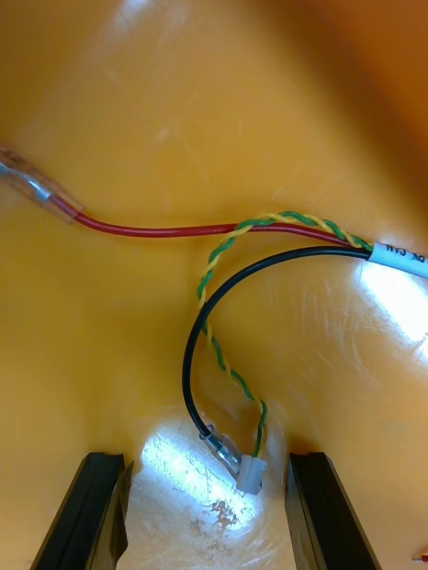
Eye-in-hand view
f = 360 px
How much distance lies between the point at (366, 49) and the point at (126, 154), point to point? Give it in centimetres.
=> Approximately 5.2 cm.
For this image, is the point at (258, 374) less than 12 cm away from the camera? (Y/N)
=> Y
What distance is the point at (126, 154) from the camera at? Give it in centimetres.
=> About 7.5 cm from the camera.
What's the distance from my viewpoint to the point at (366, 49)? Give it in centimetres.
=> I'd estimate 7.1 cm.
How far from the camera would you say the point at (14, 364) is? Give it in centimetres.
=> Approximately 9.0 cm.
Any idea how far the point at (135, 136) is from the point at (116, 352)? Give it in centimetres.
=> About 5.0 cm, straight-line.
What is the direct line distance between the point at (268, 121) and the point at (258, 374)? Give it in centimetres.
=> Approximately 5.9 cm.
